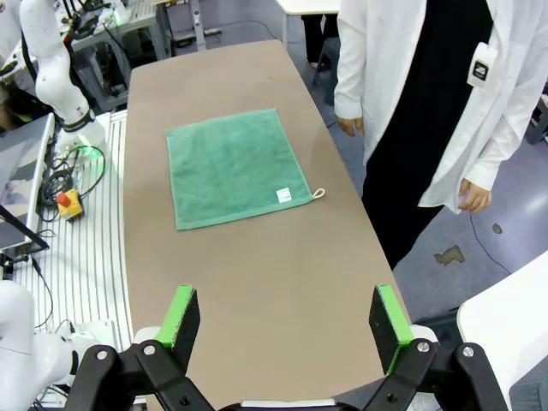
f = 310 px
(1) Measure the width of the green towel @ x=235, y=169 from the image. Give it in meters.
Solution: 0.334 meters
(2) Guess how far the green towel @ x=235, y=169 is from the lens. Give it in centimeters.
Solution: 80.5 centimeters
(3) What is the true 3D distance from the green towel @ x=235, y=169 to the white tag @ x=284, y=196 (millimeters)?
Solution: 154 millimeters
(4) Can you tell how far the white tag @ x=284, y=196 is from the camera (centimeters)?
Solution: 76.6 centimeters
